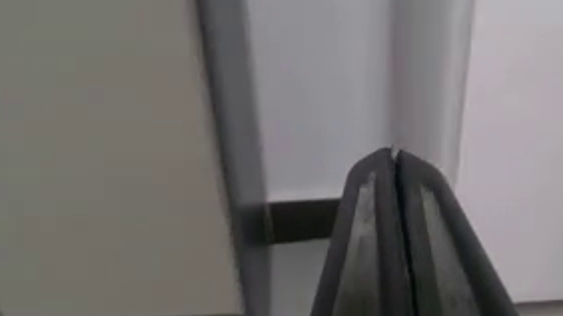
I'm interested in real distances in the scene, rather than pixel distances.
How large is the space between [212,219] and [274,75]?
24.6 centimetres

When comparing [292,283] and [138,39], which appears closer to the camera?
[138,39]

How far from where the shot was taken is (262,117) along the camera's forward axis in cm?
73.9

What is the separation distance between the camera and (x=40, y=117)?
46.1 centimetres

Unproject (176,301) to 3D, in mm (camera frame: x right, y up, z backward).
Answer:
(-88, -122, -558)

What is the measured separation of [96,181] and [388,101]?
0.356 m

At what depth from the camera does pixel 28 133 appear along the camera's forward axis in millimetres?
468

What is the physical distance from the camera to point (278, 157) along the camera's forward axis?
2.514 ft

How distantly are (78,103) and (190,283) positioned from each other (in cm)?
17.8

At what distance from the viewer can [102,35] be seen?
429 mm

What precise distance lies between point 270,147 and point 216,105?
30.5 cm

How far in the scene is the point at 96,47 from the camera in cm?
43.3

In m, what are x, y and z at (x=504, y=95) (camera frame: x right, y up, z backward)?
(0.157, 0.044, -0.451)

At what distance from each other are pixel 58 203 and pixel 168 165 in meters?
0.090

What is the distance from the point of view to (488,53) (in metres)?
0.434

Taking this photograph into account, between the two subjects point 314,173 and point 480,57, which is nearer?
point 480,57

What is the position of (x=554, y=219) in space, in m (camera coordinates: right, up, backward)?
(0.225, -0.050, -0.517)

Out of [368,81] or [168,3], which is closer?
[168,3]

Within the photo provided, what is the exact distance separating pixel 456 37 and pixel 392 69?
27.8cm

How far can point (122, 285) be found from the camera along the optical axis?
0.547 m

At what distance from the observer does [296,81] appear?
713 millimetres
